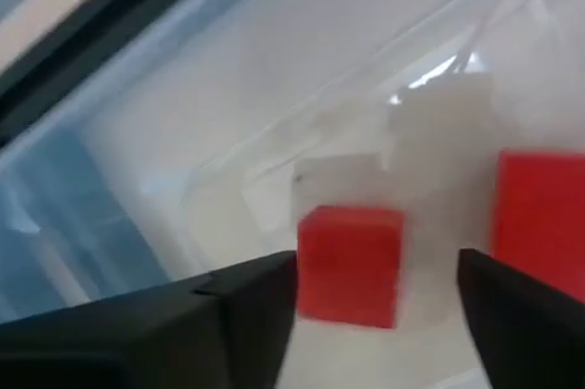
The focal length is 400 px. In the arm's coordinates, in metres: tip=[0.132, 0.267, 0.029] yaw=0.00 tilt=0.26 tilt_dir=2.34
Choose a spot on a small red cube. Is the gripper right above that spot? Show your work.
Small red cube: pixel (351, 266)
Spot straight below the gripper: (382, 252)
Error right in the picture ≈ -0.009 m
Error up in the picture ≈ -0.005 m
Picture right, in the arm's axes = (cos(yaw), sin(yaw)) = (cos(0.00), sin(0.00)) = (1.000, 0.000)
Picture up, in the arm's axes = (-sin(yaw), cos(yaw)) = (0.000, 1.000)
Move = error right · picture right + error up · picture up = -0.009 · (1.000, 0.000) + (-0.005) · (0.000, 1.000) = (-0.009, -0.005) m
Target = tip + move = (0.132, 0.267) + (-0.009, -0.005) = (0.123, 0.262) m
Length of the move = √((-0.009)² + (-0.005)²) = 0.010 m
Lined up (within 0.02 m)? 0.010 < 0.02, so yes
